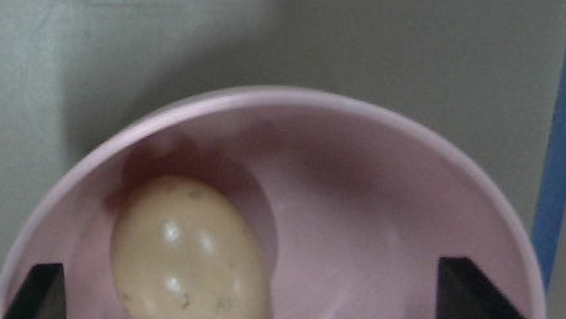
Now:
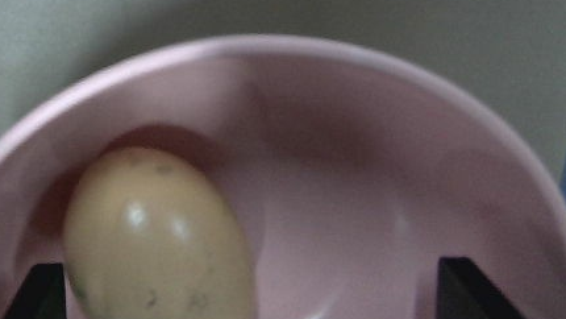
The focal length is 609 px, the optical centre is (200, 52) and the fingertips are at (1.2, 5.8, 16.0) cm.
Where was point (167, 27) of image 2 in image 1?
[197, 72]
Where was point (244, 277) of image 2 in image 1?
[261, 285]
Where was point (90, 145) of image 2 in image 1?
[135, 174]
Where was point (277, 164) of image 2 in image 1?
[289, 189]
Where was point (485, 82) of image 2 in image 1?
[465, 122]
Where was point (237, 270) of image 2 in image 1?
[255, 280]
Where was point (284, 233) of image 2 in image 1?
[296, 249]
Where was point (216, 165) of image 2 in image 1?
[237, 190]
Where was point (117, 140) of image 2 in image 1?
[157, 169]
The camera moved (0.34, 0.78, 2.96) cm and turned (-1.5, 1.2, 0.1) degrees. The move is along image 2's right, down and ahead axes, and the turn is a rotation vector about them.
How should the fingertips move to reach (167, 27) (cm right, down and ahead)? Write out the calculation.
Same point in image 1: (197, 72)
Lens distortion: small
Corrected for the turn = (197, 72) rotated by (1.5, -1.2, -0.1) degrees = (184, 56)
Shift in y = 56 - 27 = 29 px
Pixels from centre = 56 - 52 = 4 px
Depth = (focal length × move down - pixels from centre × move ahead) / shift = (609 × 0.78 - 4 × 2.96) / 29 = (475.02 - 11.84) / 29 = 463.18 / 29 = 16.0 cm
Right of the camera = (x - centre x) × depth / focal length = (167 - 200) × 16.0 / 609 = -0.9 cm
Down from the camera = (y - centre y) × depth / focal length = (27 - 52) × 16.0 / 609 = -0.7 cm
From the fingertips = (right, down, depth) - fingertips = (-0.9, -0.7, 16.0) - (1.2, 5.8, 16.0) = (-2.1, -6.5, 0.0) cm
Would the fingertips close on that exact spot? no
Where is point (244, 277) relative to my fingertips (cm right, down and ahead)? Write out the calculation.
Same point in image 1: (261, 285)
Lens distortion: small
Corrected for the turn = (261, 285) rotated by (1.5, -1.2, -0.1) degrees = (248, 266)
Shift in y = 266 - 277 = -11 px
Pixels from centre = 266 - 52 = 214 px
Depth = (focal length × move down - pixels from centre × move ahead) / shift = (609 × 0.78 - 214 × 2.96) / (-11) = (475.02 - 633.44) / (-11) = -158.42 / (-11) = 14.4 cm
Right of the camera = (x - centre x) × depth / focal length = (244 - 200) × 14.4 / 609 = 1.0 cm
Down from the camera = (y - centre y) × depth / focal length = (277 - 52) × 14.4 / 609 = 5.3 cm
From the fingertips = (right, down, depth) - fingertips = (1.0, 5.3, 14.4) - (1.2, 5.8, 16.0) = (-0.2, -0.5, -1.6) cm
Would the fingertips close on that exact spot? yes
